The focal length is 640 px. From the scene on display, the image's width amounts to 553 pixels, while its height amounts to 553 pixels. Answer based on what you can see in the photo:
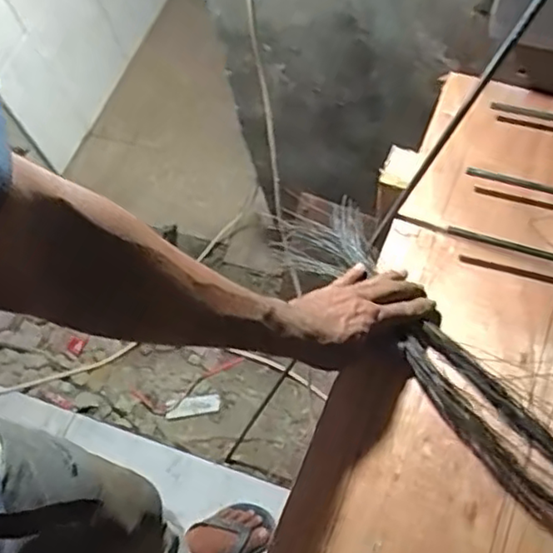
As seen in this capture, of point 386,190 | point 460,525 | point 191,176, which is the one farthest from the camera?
point 191,176

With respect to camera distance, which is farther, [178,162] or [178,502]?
[178,162]

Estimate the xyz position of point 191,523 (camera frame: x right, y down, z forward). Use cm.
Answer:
(-17.0, 49.4, 126.9)

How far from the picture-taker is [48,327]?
5.239ft

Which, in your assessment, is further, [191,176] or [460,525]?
[191,176]

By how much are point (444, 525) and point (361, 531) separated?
0.259 feet

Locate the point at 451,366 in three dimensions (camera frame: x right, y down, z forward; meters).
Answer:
(0.178, 0.092, 0.640)

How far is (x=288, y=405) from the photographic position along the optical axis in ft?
4.709

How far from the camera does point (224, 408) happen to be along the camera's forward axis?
146.7cm

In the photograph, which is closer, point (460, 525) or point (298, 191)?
point (460, 525)

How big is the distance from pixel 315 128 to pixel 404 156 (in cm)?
30.4

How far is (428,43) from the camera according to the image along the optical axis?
2.594ft

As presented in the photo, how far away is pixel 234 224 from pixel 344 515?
1.185m

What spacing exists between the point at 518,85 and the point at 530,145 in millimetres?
98

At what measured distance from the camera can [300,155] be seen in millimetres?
1163

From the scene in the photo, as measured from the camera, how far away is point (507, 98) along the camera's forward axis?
78.2cm

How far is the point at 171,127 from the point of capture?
1748 millimetres

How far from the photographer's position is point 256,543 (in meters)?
1.273

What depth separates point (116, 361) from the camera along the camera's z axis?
154.4 cm

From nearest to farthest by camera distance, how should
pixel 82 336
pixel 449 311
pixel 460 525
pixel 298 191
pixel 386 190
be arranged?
pixel 460 525 → pixel 449 311 → pixel 386 190 → pixel 298 191 → pixel 82 336

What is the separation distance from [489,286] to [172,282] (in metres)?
0.386

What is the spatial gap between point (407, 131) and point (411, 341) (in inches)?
16.47

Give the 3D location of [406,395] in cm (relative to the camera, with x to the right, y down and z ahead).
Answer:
(13.3, 12.1, 64.3)
